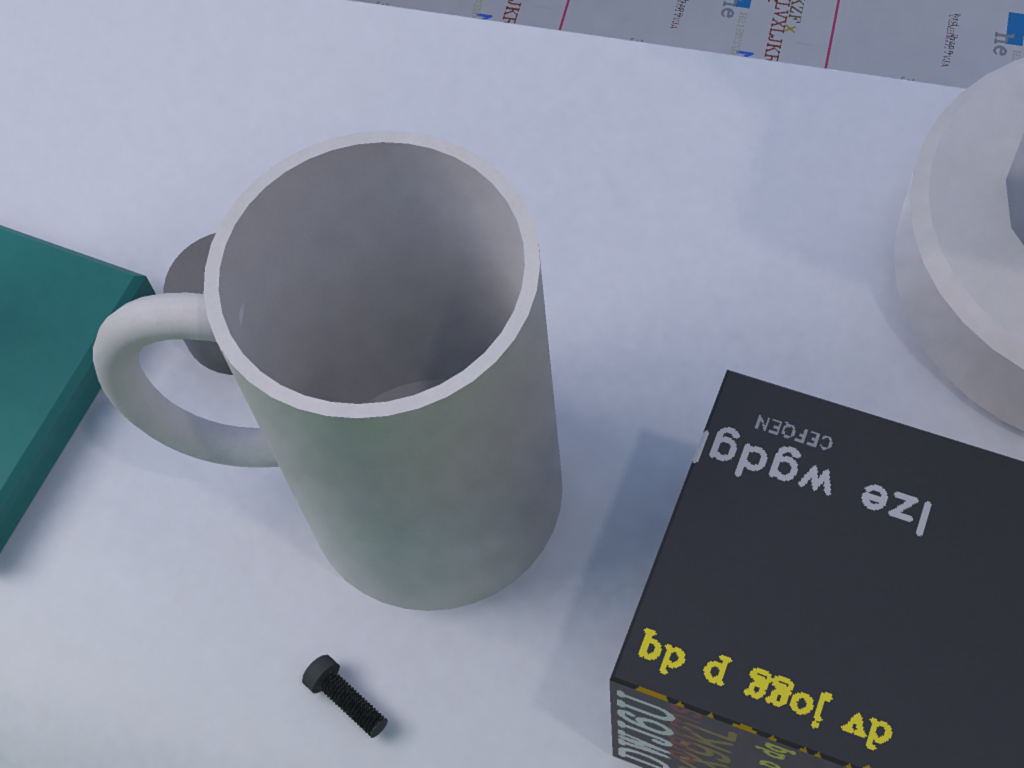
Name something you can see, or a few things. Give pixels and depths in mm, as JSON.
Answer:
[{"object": "mug", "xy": [375, 320], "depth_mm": 368}]

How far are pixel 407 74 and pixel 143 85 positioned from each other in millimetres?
83

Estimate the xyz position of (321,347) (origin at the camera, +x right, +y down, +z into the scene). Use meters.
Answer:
(-0.047, -0.009, 0.362)

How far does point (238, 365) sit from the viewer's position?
0.285 metres

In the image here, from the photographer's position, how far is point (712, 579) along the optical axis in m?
0.305

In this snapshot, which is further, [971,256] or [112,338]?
[971,256]

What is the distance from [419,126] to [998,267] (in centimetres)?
17.5

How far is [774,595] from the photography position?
30.3cm

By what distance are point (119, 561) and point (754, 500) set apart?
0.565ft

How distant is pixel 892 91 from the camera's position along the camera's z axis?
440mm

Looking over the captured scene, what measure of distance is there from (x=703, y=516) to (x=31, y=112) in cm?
26.6

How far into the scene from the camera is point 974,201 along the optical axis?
37.8 cm

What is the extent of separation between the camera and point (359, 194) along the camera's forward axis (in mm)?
323

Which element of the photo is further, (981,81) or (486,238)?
(981,81)

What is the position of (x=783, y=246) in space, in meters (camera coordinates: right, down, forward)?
(0.077, -0.039, 0.417)

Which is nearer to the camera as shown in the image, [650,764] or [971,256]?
[650,764]

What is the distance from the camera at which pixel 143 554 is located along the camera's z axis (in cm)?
38.7

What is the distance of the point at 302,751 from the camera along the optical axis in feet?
1.179
